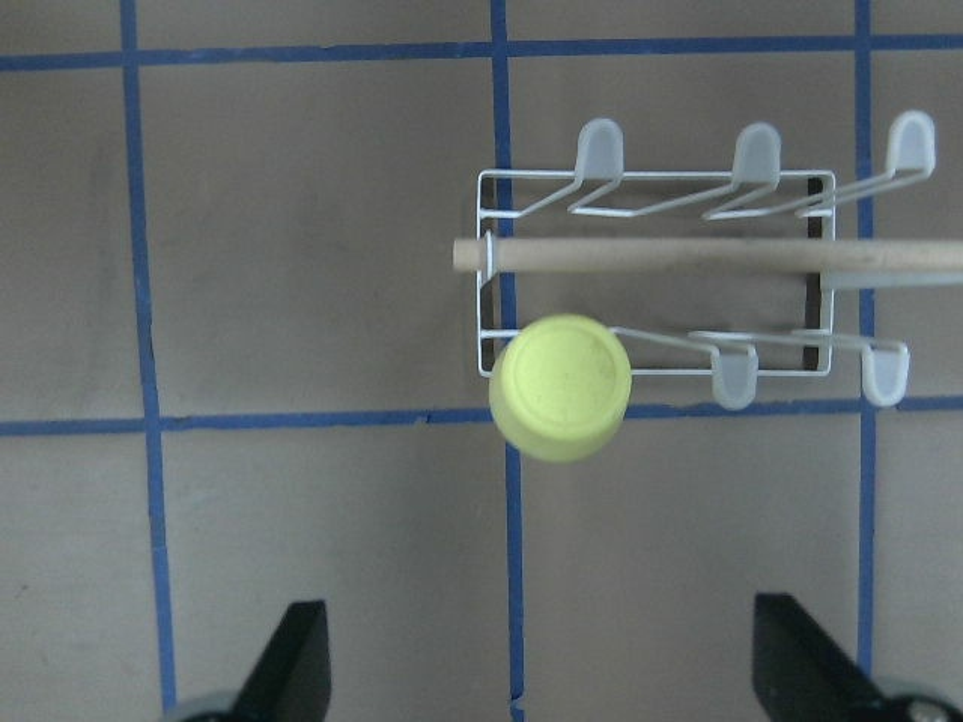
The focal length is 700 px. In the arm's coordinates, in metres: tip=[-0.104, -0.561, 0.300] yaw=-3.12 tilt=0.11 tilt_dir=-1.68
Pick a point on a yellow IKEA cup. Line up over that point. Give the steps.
Yellow IKEA cup: at (560, 387)
Going straight down, the gripper lands at: (498, 448)
Gap right in the image ≈ 0.024 m
Gap up in the image ≈ 0.046 m
Image right, in the arm's axes = (cos(yaw), sin(yaw)) = (cos(-3.12), sin(-3.12)) = (-1.000, -0.022)
Image up, in the arm's axes = (-sin(yaw), cos(yaw)) = (0.022, -1.000)
Move = gap right × image right + gap up × image up = 0.024 × (-1.000, -0.022) + 0.046 × (0.022, -1.000) = (-0.023, -0.047) m
Goal = tip + move = (-0.104, -0.561) + (-0.023, -0.047) = (-0.127, -0.608) m
Distance to move = √((-0.023)² + (-0.047)²) = 0.052 m
Lined up already (within 0.02 m)? 0.052 ≥ 0.02, so no
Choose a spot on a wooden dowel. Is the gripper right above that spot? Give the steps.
Wooden dowel: at (516, 254)
Going straight down, the gripper lands at: (498, 448)
Gap right in the image ≈ 0.005 m
Gap up in the image ≈ 0.101 m
Image right, in the arm's axes = (cos(yaw), sin(yaw)) = (cos(-3.12), sin(-3.12)) = (-1.000, -0.022)
Image up, in the arm's axes = (-sin(yaw), cos(yaw)) = (0.022, -1.000)
Move = gap right × image right + gap up × image up = 0.005 × (-1.000, -0.022) + 0.101 × (0.022, -1.000) = (-0.003, -0.101) m
Goal = tip + move = (-0.104, -0.561) + (-0.003, -0.101) = (-0.107, -0.662) m
Distance to move = √((-0.003)² + (-0.101)²) = 0.101 m
Lined up (within 0.02 m)? 0.101 ≥ 0.02, so no
